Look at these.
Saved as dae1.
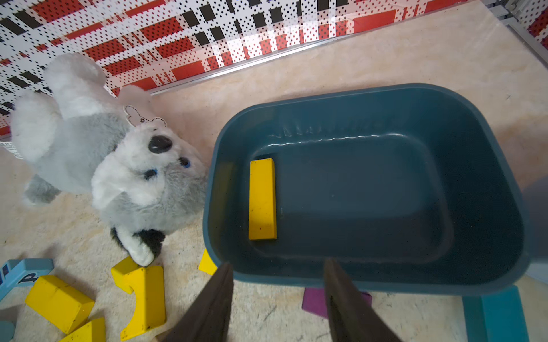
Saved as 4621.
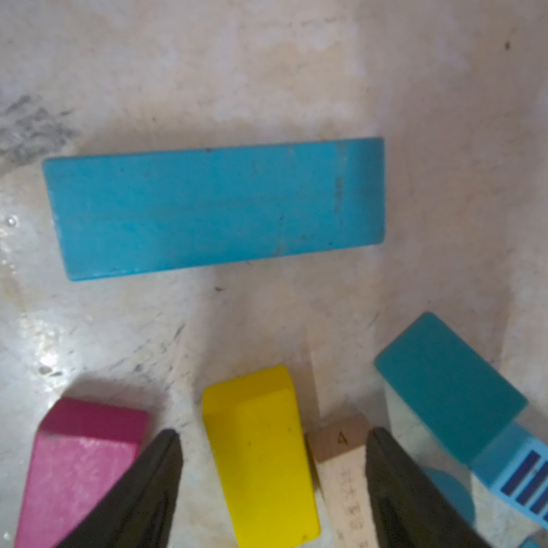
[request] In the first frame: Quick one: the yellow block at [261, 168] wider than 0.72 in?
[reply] yes
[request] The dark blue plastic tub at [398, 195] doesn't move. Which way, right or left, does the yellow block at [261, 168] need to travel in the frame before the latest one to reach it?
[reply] right
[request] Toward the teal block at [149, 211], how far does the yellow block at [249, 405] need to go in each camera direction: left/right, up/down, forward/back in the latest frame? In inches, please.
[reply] 1.0 in left, 2.1 in up, 0.6 in back
